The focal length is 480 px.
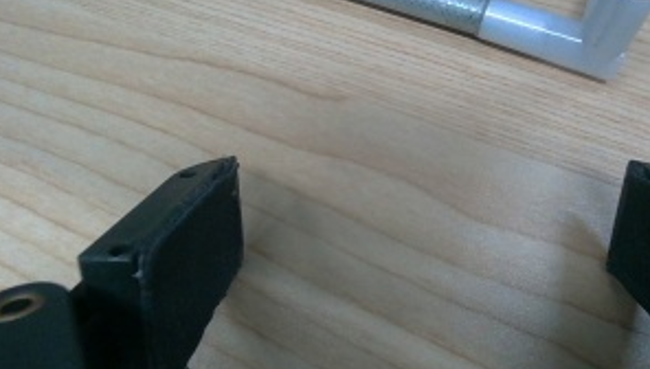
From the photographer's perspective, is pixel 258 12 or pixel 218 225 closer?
pixel 218 225

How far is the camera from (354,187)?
113 mm

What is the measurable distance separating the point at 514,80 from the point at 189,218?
3.63 inches

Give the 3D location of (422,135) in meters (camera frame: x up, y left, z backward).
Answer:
(0.012, -0.025, -0.118)

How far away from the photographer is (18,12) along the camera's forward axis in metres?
0.146

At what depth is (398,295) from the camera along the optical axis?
0.333 feet

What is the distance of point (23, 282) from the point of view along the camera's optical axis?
0.109 meters

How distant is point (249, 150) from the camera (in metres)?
0.120

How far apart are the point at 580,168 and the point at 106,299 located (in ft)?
0.337

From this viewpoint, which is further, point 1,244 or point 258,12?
point 258,12

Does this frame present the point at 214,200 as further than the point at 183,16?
No

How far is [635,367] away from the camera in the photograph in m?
0.091

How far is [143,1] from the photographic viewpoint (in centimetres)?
14.4

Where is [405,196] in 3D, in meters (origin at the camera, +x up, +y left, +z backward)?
(-0.003, -0.019, -0.111)

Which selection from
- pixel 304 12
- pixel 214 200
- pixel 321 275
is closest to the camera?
pixel 214 200

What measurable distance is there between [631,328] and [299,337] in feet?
0.227

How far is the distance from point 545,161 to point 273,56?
77 mm

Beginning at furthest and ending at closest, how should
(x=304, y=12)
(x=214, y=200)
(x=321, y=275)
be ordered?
(x=304, y=12)
(x=321, y=275)
(x=214, y=200)

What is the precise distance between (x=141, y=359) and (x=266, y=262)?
4.4 cm

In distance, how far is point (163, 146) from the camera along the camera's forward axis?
12.2cm

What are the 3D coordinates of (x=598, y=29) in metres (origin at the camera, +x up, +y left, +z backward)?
(0.038, -0.067, -0.109)

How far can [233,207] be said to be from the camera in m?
0.089

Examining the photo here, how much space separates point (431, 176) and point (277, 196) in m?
0.037
